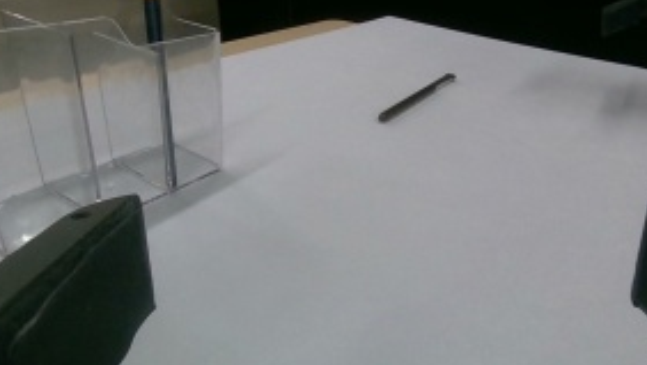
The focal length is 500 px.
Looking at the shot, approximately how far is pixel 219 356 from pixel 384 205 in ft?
0.447

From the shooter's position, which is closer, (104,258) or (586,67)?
(104,258)

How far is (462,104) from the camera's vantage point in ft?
1.457

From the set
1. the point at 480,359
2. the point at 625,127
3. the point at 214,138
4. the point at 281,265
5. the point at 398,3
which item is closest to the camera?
the point at 480,359

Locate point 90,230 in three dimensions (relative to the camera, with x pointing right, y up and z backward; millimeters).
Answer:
(-35, -7, -76)

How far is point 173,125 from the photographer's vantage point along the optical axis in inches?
10.52

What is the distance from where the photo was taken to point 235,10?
4.860 ft

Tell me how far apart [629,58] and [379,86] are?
90.5 centimetres

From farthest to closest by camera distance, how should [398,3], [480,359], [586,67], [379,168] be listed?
[398,3] → [586,67] → [379,168] → [480,359]

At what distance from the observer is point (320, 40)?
60.7cm

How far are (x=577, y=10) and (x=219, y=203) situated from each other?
45.30 inches

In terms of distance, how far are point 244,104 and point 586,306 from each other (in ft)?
0.948

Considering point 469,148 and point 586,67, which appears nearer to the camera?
point 469,148

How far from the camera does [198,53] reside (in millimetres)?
264

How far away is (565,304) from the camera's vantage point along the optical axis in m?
0.223

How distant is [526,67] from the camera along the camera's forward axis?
1.846 ft

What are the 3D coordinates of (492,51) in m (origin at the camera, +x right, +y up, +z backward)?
(0.213, 0.165, -0.615)

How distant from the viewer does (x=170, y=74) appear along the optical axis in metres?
0.254

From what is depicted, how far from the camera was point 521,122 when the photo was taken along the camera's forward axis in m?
0.416

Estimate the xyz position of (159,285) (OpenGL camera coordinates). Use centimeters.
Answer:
(-7.1, -4.5, -21.9)

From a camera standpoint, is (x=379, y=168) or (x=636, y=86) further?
(x=636, y=86)

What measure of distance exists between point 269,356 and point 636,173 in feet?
0.982

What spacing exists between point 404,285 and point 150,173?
0.144m
